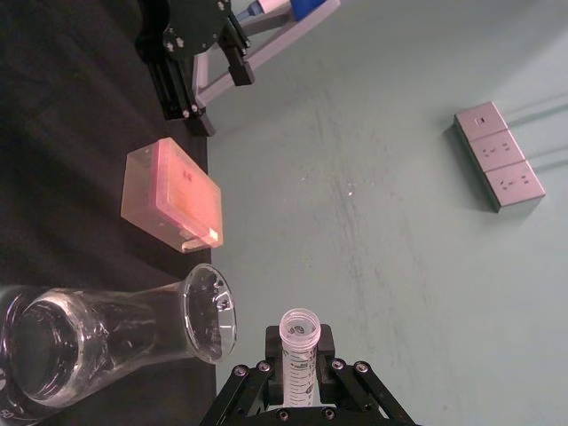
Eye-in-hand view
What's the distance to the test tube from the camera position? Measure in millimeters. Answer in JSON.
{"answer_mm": 141}
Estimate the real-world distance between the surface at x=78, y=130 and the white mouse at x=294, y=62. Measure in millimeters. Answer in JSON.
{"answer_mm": null}
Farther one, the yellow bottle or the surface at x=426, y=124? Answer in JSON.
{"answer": null}
